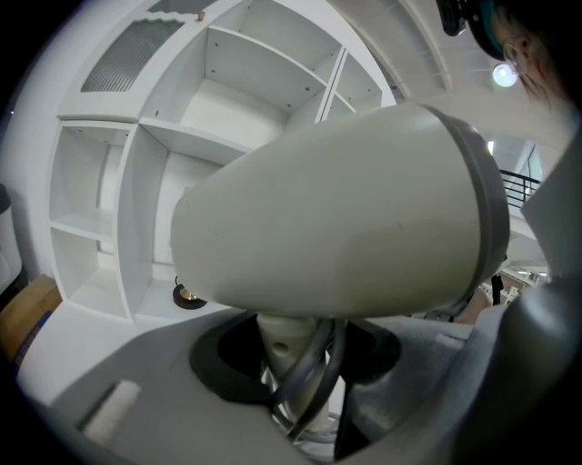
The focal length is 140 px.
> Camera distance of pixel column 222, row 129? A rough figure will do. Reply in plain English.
That's 0.39 meters.
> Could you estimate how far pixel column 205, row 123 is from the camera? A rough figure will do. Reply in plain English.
Estimated at 0.35 meters.
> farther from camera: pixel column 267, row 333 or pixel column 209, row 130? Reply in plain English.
Pixel column 209, row 130 is farther.
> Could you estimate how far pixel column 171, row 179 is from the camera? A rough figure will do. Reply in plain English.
Estimated at 0.37 meters.
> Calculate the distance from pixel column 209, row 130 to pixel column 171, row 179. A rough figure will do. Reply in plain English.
approx 0.22 meters
